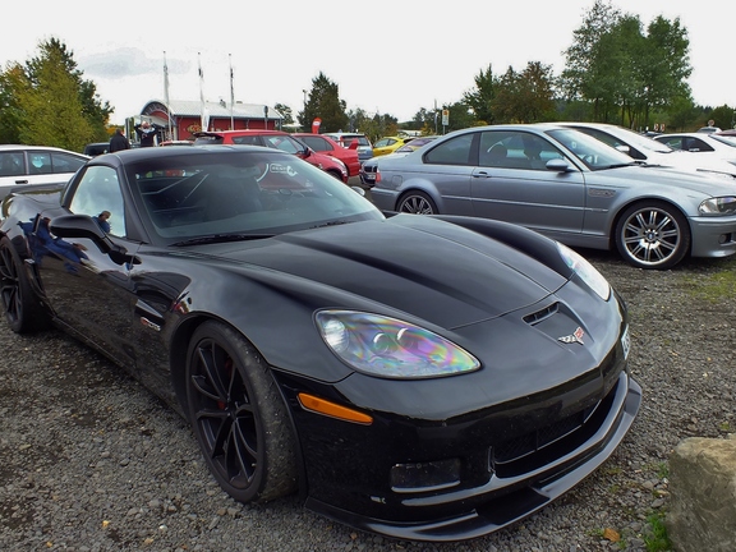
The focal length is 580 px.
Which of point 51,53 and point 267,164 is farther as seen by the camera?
point 51,53

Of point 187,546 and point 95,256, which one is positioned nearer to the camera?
point 187,546

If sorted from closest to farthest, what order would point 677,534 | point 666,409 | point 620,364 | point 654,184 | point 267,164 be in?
point 677,534
point 620,364
point 666,409
point 267,164
point 654,184

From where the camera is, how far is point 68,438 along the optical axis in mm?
2662

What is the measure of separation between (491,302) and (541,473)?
0.61m

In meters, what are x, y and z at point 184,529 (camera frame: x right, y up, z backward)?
(-0.64, -0.88, -2.01)

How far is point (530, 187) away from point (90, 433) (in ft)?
16.3

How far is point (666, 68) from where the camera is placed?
3539cm

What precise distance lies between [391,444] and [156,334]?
1245mm

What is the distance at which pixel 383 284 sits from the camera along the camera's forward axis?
7.00 ft

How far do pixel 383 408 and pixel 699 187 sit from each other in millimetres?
5031

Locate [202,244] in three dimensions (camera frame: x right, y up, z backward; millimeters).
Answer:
(-744, 141, -2599)

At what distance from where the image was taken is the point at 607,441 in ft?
6.74

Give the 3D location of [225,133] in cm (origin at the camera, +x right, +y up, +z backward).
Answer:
(-288, 287, -1166)

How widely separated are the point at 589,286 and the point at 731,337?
5.89 ft

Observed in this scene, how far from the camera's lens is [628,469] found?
225 centimetres

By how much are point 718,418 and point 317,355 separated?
1989 millimetres

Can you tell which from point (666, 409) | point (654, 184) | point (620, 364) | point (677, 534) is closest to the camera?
point (677, 534)

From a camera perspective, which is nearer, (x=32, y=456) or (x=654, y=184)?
(x=32, y=456)

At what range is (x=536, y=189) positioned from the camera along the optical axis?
618 cm

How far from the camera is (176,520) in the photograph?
2066mm

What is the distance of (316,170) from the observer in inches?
141

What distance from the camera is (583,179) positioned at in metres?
5.90
